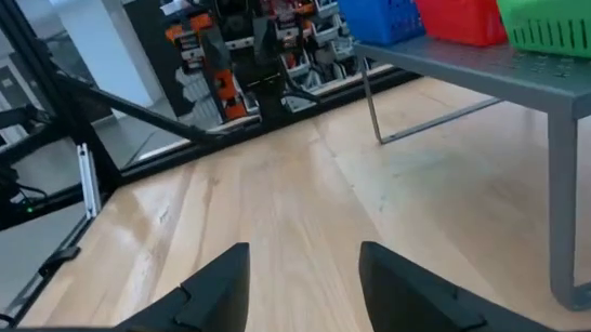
Is the red basket located at (459,21) right of the gripper or left of it? Right for the red basket located at (459,21).
How far forward of the tool tip is the red basket located at (459,21), along the tool axis? (Unit: centimetres) 19.3 cm or so.
Determine the vertical component, in the gripper camera image, of the red basket located at (459,21)'s offset from the gripper's pointing line. (Unit: centimetres) The red basket located at (459,21) is 8.7 cm up.
In the approach direction, what's the distance between the fingertips and the blue basket located at (384,22)? (Unit: centimetres) 27.2 cm forward.
How far forward along the tool axis does the green basket located at (553,26) sit relative to the gripper's fingertips? (Unit: centimetres) 10.0 cm from the fingertips.
how much sideways and how much vertical for the gripper to target the green basket located at (553,26)
(Unit: centimetres) Shift it 13.3 cm to the right and 7.4 cm up.
